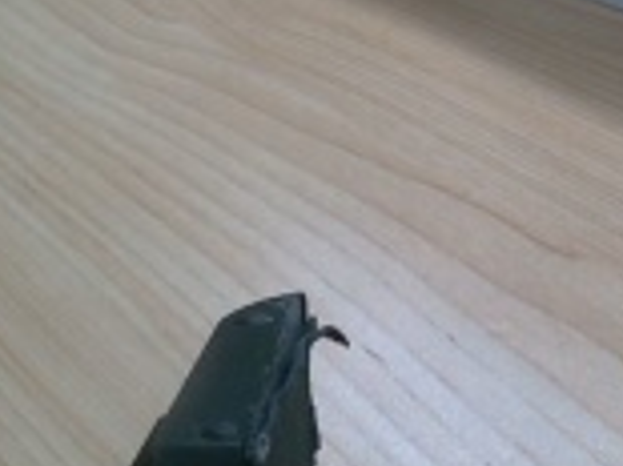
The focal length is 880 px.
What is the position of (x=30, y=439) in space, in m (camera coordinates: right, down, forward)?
(-0.061, 0.046, 0.197)

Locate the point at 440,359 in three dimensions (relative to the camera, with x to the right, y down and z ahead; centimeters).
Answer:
(2.8, 2.7, 18.5)

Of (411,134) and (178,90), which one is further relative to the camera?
(178,90)

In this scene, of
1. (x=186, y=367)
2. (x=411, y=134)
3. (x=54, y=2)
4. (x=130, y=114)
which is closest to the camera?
(x=186, y=367)

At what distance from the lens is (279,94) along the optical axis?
25.5cm

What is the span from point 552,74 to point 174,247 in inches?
4.32

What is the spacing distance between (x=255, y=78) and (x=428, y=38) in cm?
5.1

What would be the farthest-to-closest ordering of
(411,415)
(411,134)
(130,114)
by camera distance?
(130,114) → (411,134) → (411,415)

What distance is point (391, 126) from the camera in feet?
0.775

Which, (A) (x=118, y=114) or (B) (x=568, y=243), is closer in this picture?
(B) (x=568, y=243)

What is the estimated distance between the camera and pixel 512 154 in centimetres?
21.9

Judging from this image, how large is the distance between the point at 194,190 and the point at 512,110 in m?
0.086

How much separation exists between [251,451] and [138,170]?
0.184 metres

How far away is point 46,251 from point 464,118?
4.49 inches

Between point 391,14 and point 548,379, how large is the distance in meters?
0.135

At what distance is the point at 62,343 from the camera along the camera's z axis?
21.3 cm

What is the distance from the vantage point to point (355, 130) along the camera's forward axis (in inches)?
9.36

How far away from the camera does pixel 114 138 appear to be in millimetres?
259

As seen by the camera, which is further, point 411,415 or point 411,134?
point 411,134

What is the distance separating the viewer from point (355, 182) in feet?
0.739

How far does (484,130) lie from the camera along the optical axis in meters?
0.227

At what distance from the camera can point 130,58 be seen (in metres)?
0.282

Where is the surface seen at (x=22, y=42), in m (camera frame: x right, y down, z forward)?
(-0.092, -0.061, 0.302)
